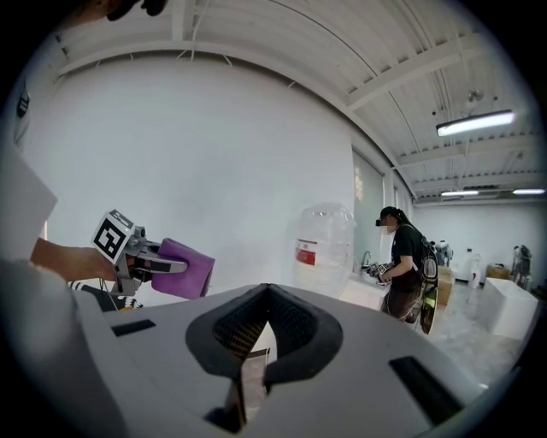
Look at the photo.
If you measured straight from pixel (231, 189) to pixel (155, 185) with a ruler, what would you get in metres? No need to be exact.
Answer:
About 0.48 metres apart.
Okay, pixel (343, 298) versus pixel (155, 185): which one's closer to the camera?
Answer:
It's pixel (155, 185).
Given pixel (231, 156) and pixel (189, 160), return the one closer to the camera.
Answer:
That would be pixel (189, 160).
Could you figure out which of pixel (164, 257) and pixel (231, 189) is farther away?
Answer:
Pixel (231, 189) is the farther one.
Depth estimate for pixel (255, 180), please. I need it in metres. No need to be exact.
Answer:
Maybe 0.86 metres.
